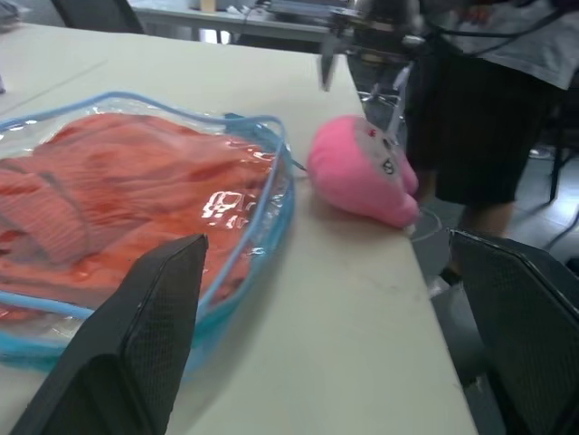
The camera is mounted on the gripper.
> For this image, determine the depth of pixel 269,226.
Estimated at 23.8cm.
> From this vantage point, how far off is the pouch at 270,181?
That's 26.0cm.
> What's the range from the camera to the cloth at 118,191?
Approximately 22.4cm.
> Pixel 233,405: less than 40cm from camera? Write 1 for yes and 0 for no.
1
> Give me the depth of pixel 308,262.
I'd say 23.5cm.
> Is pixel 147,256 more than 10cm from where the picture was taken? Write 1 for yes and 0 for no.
0
